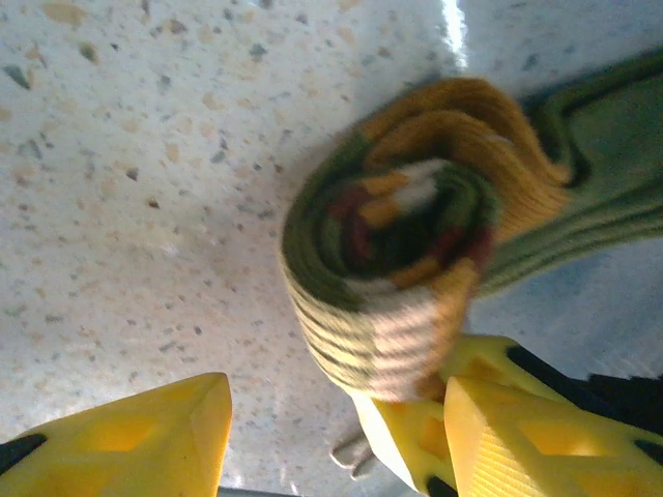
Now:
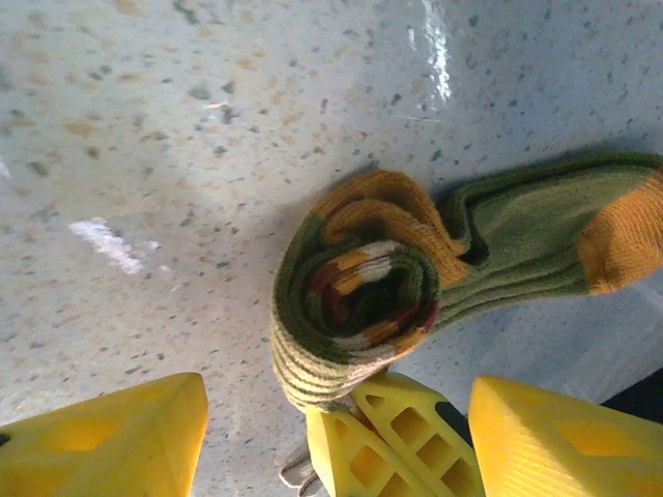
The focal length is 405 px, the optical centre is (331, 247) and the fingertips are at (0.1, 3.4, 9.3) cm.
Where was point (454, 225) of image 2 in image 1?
[550, 144]
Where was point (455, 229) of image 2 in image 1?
[552, 149]
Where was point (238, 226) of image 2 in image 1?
[283, 162]
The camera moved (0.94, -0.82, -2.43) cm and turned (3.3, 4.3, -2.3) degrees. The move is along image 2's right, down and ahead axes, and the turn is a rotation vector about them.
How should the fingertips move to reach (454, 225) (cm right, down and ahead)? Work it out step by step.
Same point in image 1: (550, 144)
Lens distortion: small
With the camera's turn undone = (550, 144) rotated by (-3.3, -4.3, 2.3) degrees = (513, 180)
Shift in x = 513 - 454 = 59 px
Pixels from centre = 513 - 331 = 182 px
Depth = (focal length · move right - pixels from centre · move ahead) / shift = (405 · 0.94 - 182 · (-2.43)) / 59 = (380.7 - (-442.26)) / 59 = 822.96 / 59 = 13.9 cm
Right of the camera = (x - centre x) · depth / focal length = (454 - 331) · 13.9 / 405 = 4.2 cm
Down from the camera = (y - centre y) · depth / focal length = (225 - 247) · 13.9 / 405 = -0.8 cm
From the fingertips = (right, down, depth) - fingertips = (4.2, -0.8, 13.9) - (0.1, 3.4, 9.3) = (4.1, -4.2, 4.6) cm
Would the fingertips close on that exact spot? no
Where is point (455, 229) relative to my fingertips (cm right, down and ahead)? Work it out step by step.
Same point in image 1: (552, 149)
Lens distortion: small
With the camera's turn undone = (552, 149) rotated by (-3.3, -4.3, 2.3) degrees = (515, 184)
Shift in x = 515 - 455 = 60 px
Pixels from centre = 515 - 331 = 184 px
Depth = (focal length · move right - pixels from centre · move ahead) / shift = (405 · 0.94 - 184 · (-2.43)) / 60 = (380.7 - (-447.12)) / 60 = 827.82 / 60 = 13.8 cm
Right of the camera = (x - centre x) · depth / focal length = (455 - 331) · 13.8 / 405 = 4.2 cm
Down from the camera = (y - centre y) · depth / focal length = (229 - 247) · 13.8 / 405 = -0.6 cm
From the fingertips = (right, down, depth) - fingertips = (4.2, -0.6, 13.8) - (0.1, 3.4, 9.3) = (4.1, -4.0, 4.5) cm
Would the fingertips close on that exact spot? no
